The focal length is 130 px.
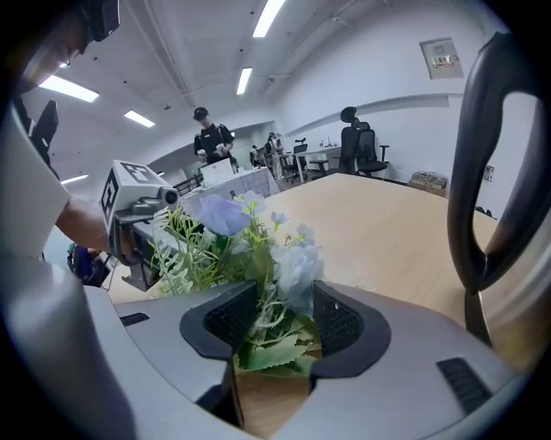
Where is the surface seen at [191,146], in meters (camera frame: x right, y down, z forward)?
(-3.180, -2.684, 3.656)

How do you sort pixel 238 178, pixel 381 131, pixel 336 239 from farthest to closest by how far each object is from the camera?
pixel 381 131 → pixel 238 178 → pixel 336 239

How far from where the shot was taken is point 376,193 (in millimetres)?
316

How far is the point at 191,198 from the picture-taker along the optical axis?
1066 millimetres

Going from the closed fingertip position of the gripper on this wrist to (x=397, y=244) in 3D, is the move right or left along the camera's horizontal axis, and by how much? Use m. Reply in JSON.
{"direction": "right", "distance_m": 0.187}

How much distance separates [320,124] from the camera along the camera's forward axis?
2681mm

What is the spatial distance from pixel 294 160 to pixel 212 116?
3.224 m

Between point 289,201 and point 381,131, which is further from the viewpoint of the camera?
point 381,131

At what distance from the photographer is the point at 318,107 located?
243.0cm

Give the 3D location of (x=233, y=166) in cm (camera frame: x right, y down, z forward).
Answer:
(-56.8, -66.3, 140.3)

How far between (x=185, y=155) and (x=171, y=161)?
0.577 metres

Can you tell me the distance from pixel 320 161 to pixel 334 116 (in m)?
1.911

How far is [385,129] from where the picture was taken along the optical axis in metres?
1.522

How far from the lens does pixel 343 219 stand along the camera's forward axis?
261 millimetres

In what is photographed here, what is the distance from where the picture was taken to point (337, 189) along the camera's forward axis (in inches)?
16.11

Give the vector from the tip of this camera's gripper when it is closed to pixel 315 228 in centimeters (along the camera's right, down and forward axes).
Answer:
(7.4, -4.2, 15.6)

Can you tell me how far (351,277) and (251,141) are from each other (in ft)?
17.756

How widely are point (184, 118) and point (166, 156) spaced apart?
4.867 ft

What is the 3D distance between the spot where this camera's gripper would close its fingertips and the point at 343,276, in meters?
0.100

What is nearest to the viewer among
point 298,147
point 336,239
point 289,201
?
point 336,239

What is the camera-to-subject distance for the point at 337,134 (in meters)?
2.436

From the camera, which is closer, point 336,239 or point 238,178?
point 336,239

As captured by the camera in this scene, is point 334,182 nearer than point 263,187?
Yes

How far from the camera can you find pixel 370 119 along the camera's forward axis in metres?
1.646

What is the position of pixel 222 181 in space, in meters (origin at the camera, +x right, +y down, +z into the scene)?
(-0.599, -0.414, 1.211)

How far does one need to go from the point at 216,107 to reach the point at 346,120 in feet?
14.861
